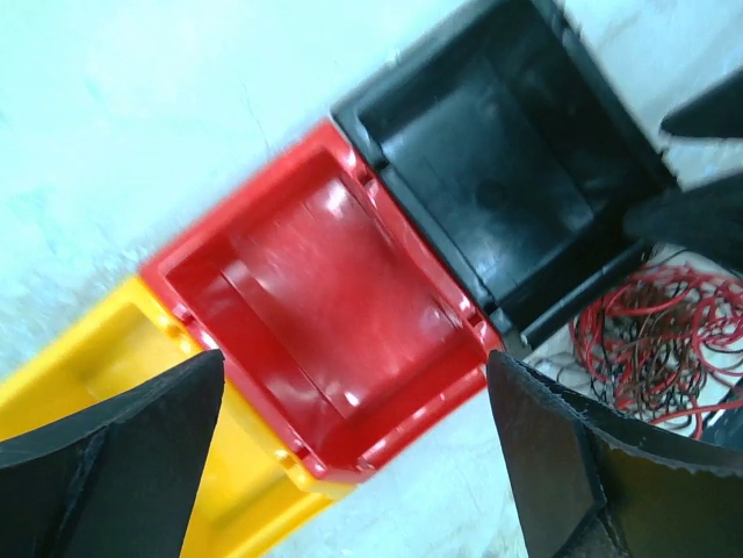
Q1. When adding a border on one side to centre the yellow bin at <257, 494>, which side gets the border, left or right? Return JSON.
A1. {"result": "left"}

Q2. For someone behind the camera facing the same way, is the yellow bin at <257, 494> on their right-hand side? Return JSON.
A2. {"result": "no"}

